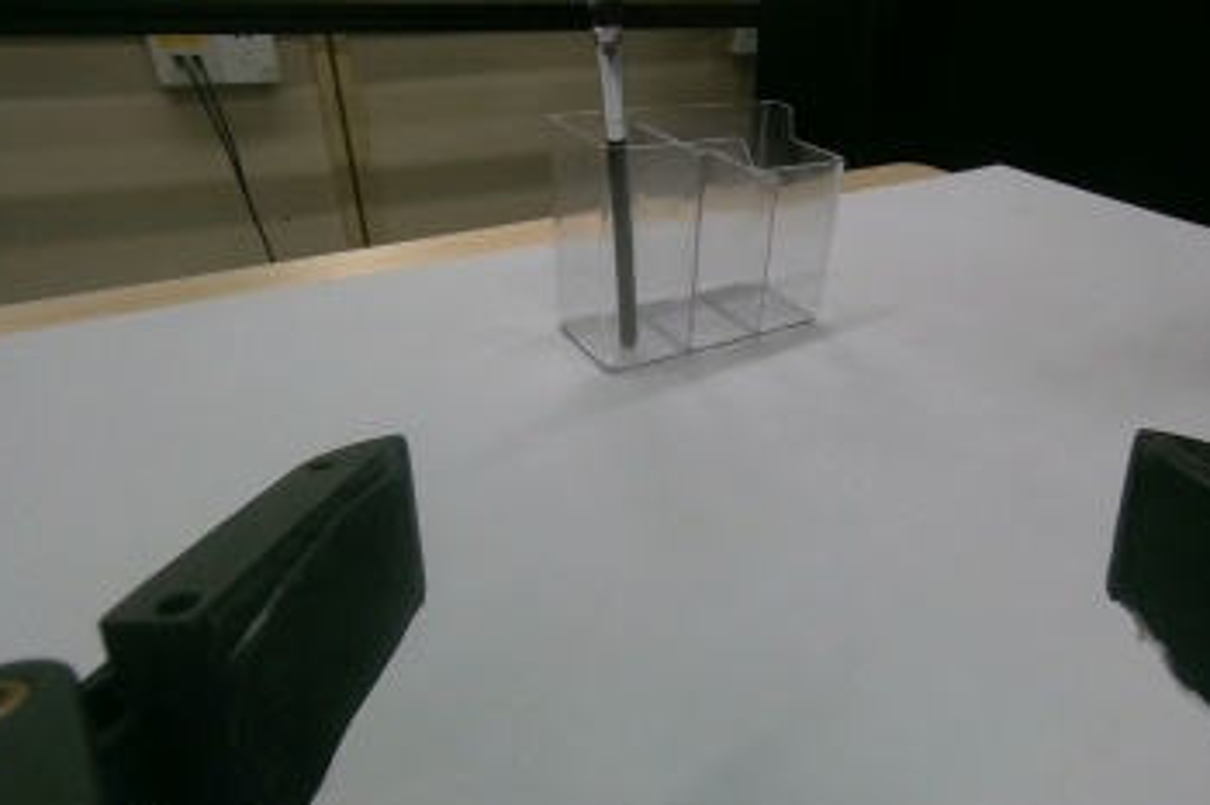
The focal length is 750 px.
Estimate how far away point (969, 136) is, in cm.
130.5
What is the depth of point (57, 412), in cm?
28.8
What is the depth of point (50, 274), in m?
1.143
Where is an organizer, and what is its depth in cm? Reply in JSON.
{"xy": [731, 181], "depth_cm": 31.9}
